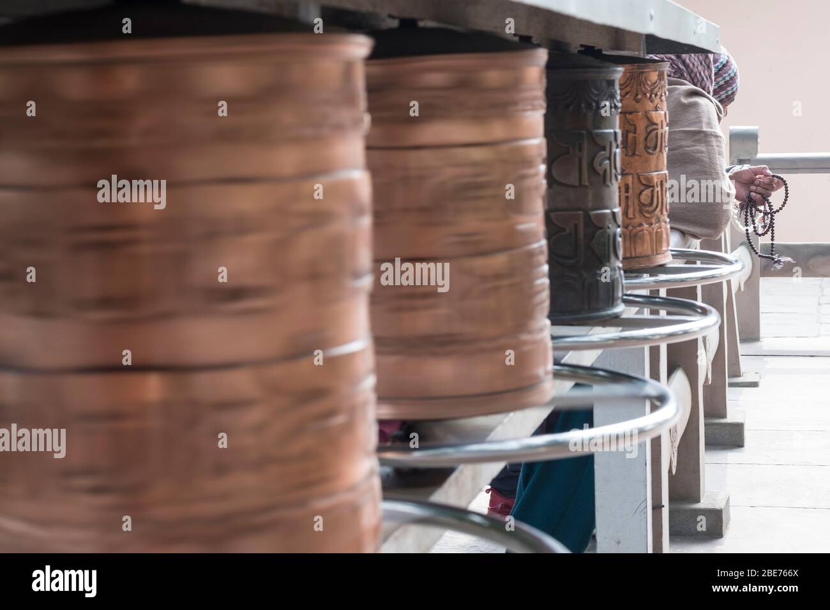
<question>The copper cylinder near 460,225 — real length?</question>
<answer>About 0.60 m.</answer>
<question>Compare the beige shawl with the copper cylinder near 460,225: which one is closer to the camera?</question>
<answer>The copper cylinder is closer to the camera.</answer>
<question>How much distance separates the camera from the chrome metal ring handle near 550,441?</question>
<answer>Roughly 2.85 m from the viewpoint.</answer>
